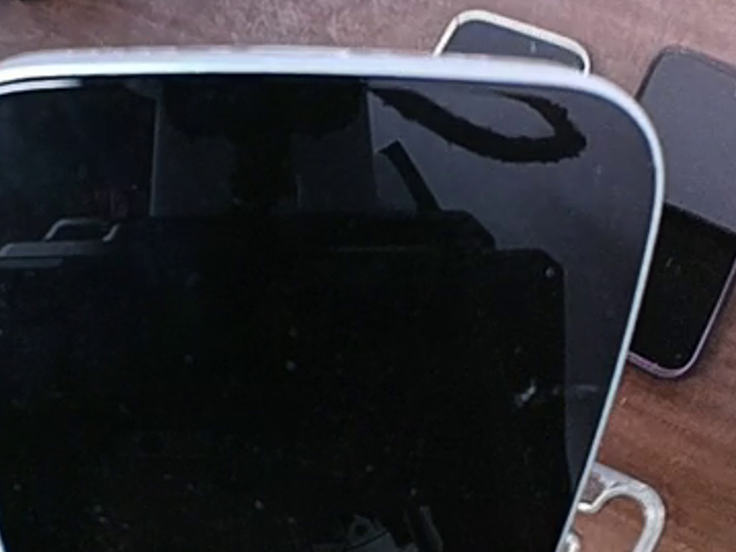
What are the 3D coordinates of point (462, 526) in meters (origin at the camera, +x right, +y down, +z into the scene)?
(0.012, 0.030, 0.080)

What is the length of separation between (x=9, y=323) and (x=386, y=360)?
0.04m

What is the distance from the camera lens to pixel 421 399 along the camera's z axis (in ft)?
0.24

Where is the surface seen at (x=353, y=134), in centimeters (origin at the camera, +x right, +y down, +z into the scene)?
(-0.1, -1.2, 6.0)

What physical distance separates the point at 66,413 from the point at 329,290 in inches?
1.18

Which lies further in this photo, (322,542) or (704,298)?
(704,298)

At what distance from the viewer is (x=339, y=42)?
14.68 inches

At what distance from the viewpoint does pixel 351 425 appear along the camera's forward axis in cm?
7.2

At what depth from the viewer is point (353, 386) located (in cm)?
7.0

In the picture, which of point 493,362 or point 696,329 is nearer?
point 493,362

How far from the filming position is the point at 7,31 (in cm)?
46.7

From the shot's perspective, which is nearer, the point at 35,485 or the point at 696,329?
the point at 35,485

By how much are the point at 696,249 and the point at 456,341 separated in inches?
9.62

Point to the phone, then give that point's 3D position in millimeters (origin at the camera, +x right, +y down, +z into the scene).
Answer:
(285,395), at (-8, 12, 69)

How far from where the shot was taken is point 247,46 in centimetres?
40.7

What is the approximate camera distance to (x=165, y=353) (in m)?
0.07

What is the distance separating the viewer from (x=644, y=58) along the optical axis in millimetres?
321

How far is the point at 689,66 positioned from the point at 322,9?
207 mm
